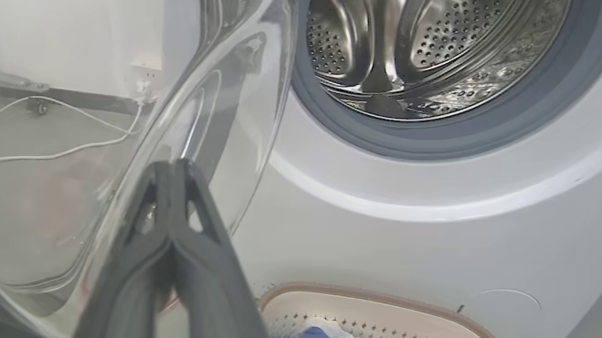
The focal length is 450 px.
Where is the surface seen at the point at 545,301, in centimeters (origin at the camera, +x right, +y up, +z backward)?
(32.3, -17.7, -70.0)

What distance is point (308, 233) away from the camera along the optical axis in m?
0.641

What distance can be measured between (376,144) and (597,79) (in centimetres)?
23.1

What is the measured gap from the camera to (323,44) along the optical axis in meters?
0.871

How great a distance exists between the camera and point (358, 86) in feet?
3.099

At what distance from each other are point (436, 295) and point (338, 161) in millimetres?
253

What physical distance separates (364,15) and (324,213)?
0.428 meters

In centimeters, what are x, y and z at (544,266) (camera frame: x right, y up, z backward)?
(30.5, -12.3, -66.3)

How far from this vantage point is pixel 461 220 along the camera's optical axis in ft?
2.042

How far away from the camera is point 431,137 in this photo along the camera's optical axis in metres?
0.586

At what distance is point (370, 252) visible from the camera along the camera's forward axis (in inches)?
25.84

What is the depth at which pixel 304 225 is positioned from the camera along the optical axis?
24.86 inches

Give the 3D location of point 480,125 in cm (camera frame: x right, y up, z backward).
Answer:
(20.4, 5.2, -58.0)

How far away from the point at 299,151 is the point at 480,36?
1.684ft

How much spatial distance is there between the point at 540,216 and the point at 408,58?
0.427 metres

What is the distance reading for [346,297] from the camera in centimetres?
62.0

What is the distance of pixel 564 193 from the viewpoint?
594mm

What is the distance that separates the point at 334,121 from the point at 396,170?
102 mm
